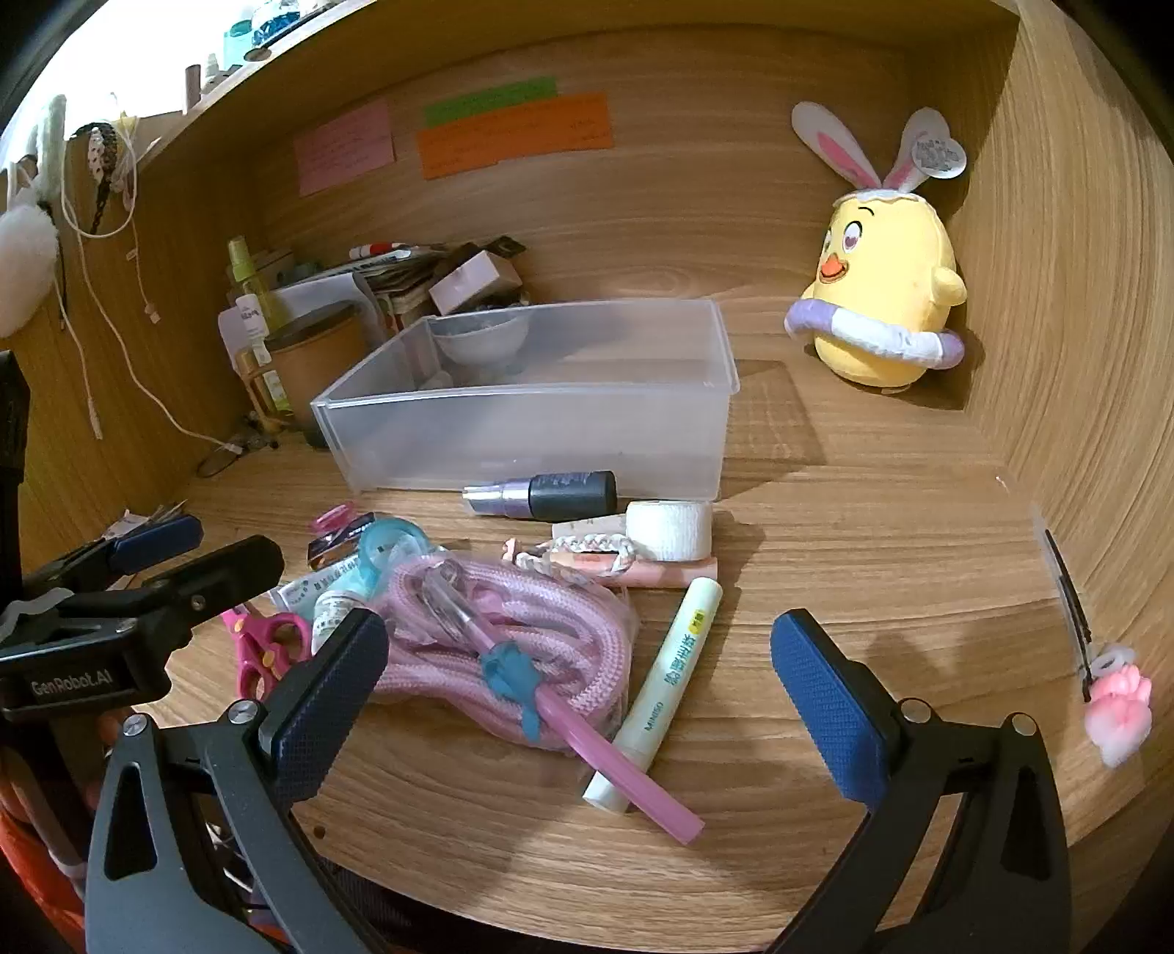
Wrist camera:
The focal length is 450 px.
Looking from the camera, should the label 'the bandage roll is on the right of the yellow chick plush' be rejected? yes
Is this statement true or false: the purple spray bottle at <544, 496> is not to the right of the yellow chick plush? true
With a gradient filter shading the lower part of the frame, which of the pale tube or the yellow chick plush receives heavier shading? the pale tube
